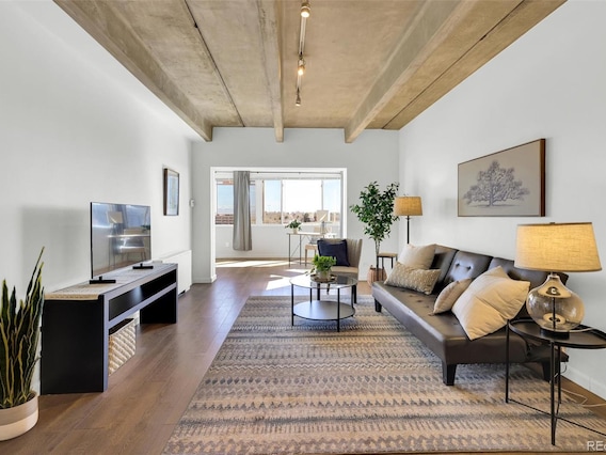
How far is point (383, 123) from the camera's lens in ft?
17.9

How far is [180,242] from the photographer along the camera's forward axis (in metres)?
5.42

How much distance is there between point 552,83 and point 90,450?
386cm

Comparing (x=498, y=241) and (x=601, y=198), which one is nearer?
(x=601, y=198)

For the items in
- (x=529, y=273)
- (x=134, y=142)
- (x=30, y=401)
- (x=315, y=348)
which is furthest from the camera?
(x=134, y=142)

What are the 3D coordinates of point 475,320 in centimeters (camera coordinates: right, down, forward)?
(121, 65, 225)

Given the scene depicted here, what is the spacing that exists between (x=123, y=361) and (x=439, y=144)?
14.1 feet

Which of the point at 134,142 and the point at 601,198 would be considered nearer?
the point at 601,198

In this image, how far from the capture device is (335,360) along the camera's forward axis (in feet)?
8.97

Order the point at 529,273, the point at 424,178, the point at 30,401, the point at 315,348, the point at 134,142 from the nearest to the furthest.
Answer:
1. the point at 30,401
2. the point at 529,273
3. the point at 315,348
4. the point at 134,142
5. the point at 424,178

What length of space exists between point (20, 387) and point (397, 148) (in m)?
5.67

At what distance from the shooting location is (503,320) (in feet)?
7.40

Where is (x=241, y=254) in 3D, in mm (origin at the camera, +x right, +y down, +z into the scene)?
(-1647, 736, 8927)

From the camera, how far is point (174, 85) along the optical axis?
3.93 m

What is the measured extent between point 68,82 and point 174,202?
2506 millimetres

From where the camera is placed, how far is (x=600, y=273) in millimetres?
2117

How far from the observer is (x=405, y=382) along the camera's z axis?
2353 millimetres

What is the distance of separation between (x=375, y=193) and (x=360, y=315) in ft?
6.88

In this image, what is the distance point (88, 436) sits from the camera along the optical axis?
6.20 ft

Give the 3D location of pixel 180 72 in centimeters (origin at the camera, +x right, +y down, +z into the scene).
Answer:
(-131, -167, 357)

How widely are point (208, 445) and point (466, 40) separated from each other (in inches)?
140

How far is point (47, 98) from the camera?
2.44m

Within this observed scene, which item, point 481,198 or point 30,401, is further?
point 481,198
